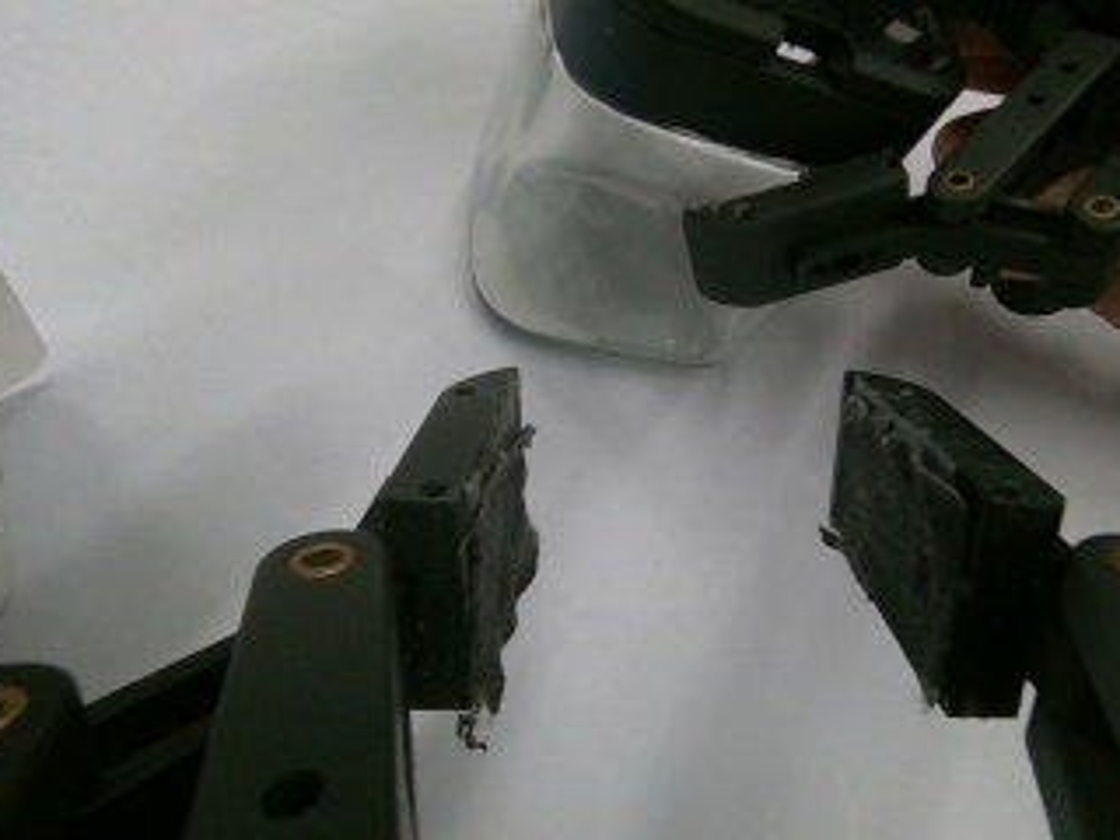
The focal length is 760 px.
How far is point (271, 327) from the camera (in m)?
0.159
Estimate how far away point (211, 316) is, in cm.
15.6
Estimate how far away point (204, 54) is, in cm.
19.2
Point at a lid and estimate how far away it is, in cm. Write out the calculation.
Location: (813, 82)
Opposite edges: (575, 82), (960, 82)
Apparent size = 960 - 575 = 385 px
Actual size: about 6.8 cm
Distance from the camera = focal length * actual size / apparent size = 760 * 6.8 / 385 = 13.4 cm
